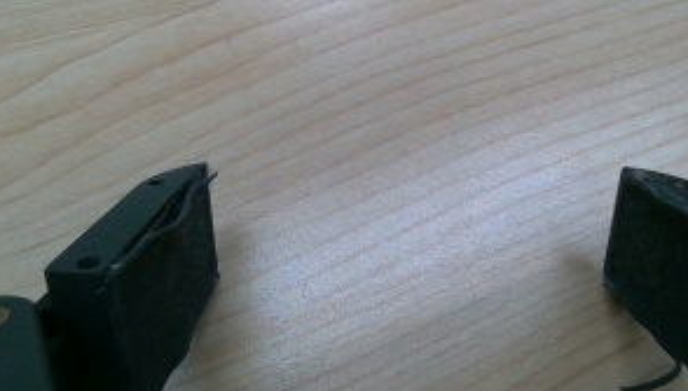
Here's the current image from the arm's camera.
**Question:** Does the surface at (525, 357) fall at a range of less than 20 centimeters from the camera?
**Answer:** Yes

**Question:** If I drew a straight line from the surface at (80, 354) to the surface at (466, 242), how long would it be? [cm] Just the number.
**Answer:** 7.2

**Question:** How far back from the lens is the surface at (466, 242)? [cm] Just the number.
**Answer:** 10.5

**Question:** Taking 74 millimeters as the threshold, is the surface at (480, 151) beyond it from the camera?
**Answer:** Yes

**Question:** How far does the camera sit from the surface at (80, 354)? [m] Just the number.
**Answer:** 0.065

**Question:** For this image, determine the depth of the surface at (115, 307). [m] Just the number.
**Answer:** 0.062

